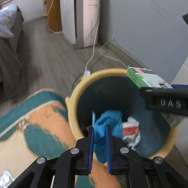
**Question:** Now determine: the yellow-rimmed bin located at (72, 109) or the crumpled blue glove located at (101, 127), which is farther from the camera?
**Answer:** the yellow-rimmed bin

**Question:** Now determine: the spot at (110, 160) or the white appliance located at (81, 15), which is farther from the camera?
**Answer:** the white appliance located at (81, 15)

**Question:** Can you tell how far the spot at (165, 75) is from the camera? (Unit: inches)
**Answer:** ~20.8 inches

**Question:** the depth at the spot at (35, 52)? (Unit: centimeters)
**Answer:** ~90.7 centimeters

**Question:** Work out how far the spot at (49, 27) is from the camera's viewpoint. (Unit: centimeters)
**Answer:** ~117.1 centimeters

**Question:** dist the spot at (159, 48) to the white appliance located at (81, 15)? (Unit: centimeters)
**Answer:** ~60.2 centimeters

